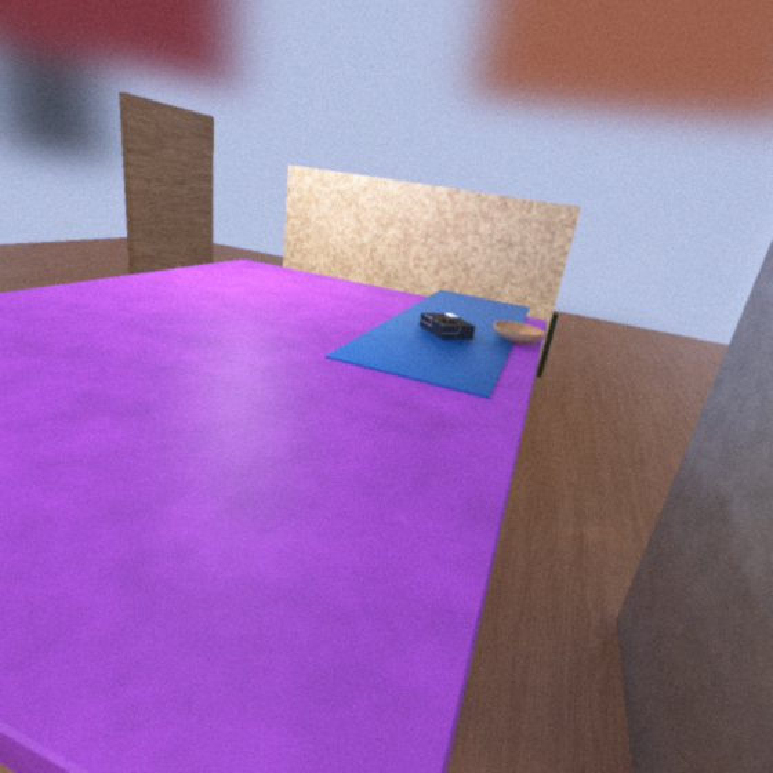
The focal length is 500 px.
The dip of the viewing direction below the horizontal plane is 22 degrees.
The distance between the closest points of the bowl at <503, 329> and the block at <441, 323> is 0.047 m.
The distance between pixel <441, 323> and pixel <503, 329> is 0.112 m.
